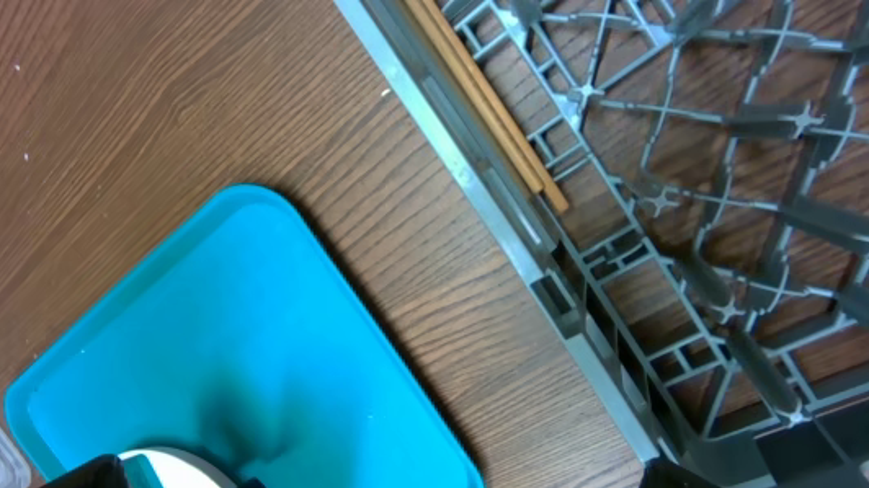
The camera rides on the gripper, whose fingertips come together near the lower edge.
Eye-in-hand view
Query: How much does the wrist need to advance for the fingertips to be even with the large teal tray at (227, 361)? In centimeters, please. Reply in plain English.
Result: Estimated 29.2 cm.
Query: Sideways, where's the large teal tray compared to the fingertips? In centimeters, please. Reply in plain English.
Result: 12.5 cm to the left, more or less.
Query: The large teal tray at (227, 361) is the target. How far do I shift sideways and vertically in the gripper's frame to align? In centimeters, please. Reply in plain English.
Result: It's 12.5 cm to the left and 15.7 cm down.
